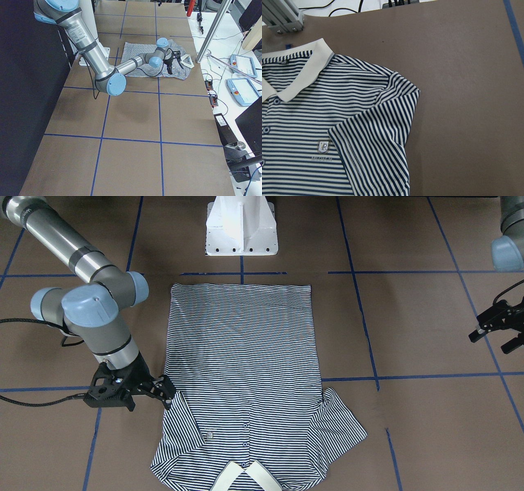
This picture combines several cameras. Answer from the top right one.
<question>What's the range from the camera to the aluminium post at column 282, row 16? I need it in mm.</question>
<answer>~339 mm</answer>
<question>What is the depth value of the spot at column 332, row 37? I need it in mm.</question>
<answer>~358 mm</answer>
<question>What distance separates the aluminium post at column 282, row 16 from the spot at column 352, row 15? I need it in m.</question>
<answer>~0.125 m</answer>
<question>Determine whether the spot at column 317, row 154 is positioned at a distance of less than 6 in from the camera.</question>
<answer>Nope</answer>
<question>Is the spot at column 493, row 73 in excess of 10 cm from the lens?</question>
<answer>Yep</answer>
